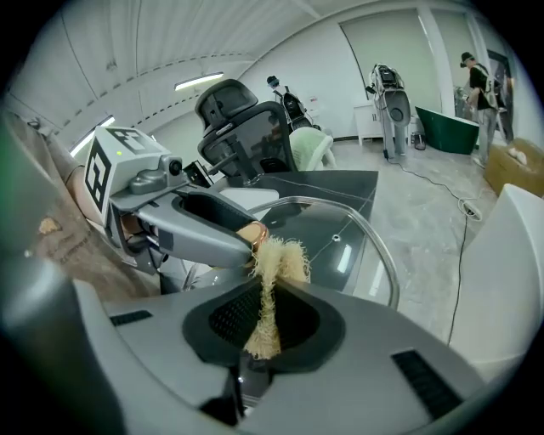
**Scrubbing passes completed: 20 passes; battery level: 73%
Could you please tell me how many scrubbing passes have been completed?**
20 scrubbing passes have been completed.

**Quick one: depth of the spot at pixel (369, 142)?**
203.3 cm

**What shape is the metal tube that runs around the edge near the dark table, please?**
It is curved, bending around in a rounded arc.

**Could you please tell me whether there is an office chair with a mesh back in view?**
Yes, there is a dark office chair with a mesh back.

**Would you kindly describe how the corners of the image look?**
The corners are dark, with a rounded black border like that of a fisheye lens.

